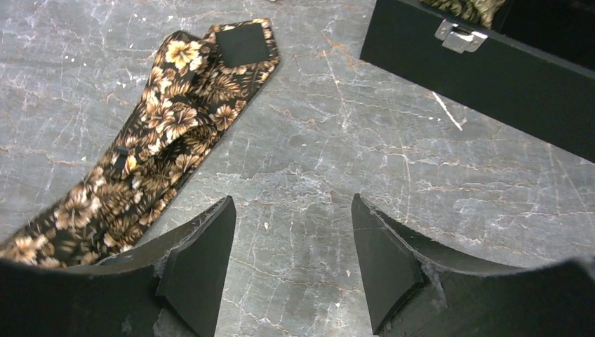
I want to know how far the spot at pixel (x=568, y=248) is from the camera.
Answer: 23.4 centimeters
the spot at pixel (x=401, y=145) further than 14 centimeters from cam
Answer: Yes
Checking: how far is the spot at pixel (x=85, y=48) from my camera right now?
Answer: 29.0 centimeters
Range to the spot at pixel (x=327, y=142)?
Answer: 26.1 centimeters
